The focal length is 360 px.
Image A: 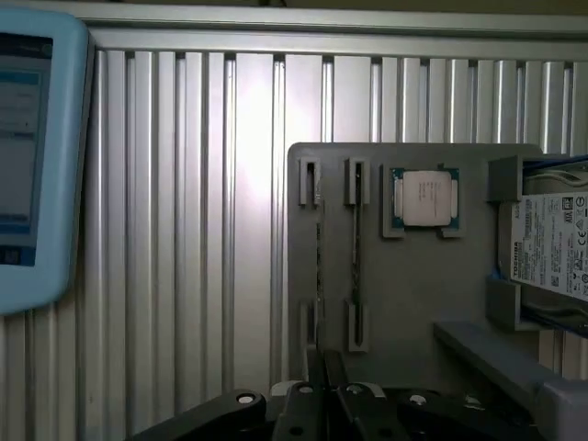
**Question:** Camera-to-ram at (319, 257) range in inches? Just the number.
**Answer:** 11.4

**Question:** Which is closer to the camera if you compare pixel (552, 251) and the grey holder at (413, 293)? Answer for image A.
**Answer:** pixel (552, 251)

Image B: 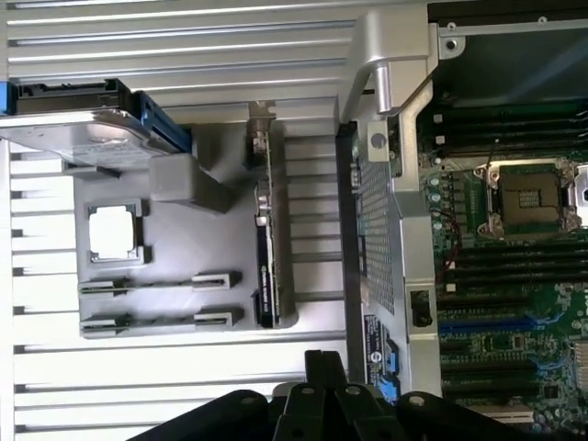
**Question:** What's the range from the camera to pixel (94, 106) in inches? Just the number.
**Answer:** 8.6

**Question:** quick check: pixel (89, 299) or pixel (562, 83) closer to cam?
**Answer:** pixel (562, 83)

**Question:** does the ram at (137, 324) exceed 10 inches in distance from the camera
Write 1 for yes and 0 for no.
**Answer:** 1

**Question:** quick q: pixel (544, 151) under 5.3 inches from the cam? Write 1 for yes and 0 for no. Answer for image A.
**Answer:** 0

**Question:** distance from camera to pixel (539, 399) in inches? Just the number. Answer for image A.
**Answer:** 6.6

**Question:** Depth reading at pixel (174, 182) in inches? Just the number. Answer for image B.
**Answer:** 8.8

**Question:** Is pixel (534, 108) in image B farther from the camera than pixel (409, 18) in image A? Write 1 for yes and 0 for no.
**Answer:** 1

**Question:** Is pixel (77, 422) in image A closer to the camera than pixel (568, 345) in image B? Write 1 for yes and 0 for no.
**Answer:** 1

